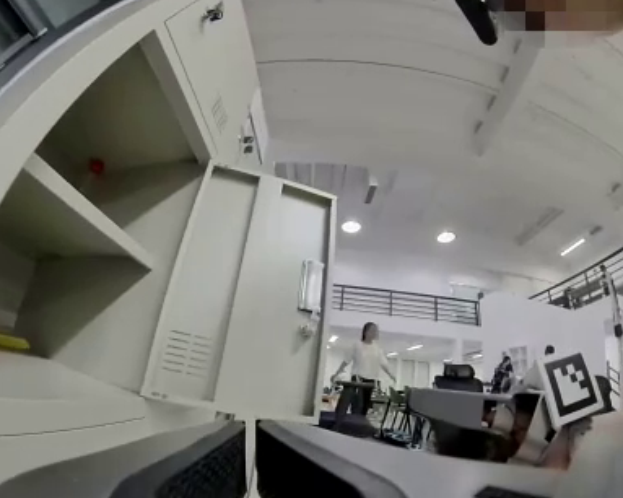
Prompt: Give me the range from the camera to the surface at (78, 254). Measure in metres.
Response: Its depth is about 0.334 metres.

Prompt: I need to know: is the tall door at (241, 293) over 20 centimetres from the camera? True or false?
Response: True

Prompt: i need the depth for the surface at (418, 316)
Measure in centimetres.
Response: Depth: 708.5 centimetres.

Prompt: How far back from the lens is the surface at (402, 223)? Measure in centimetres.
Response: About 628.0 centimetres from the camera.

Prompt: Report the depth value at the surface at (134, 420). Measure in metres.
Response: Somewhere near 0.209 metres.

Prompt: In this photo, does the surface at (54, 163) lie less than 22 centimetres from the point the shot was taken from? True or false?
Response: False

